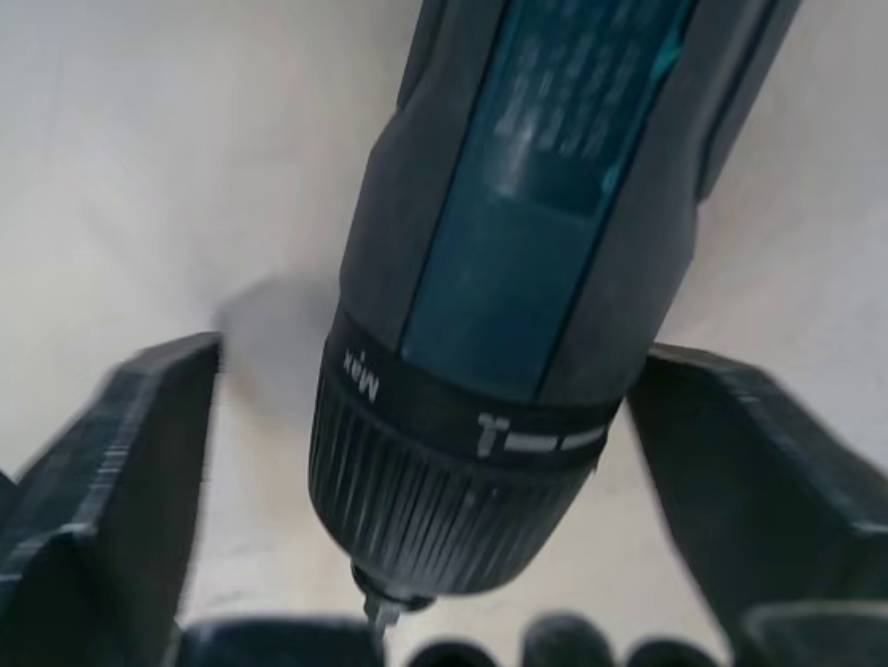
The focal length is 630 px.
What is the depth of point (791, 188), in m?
0.084
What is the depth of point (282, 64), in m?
0.085
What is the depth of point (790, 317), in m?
0.092
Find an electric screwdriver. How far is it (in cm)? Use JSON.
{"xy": [595, 42], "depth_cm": 5.7}
